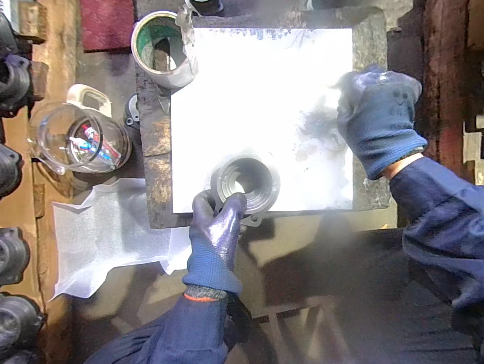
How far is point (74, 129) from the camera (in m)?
0.439
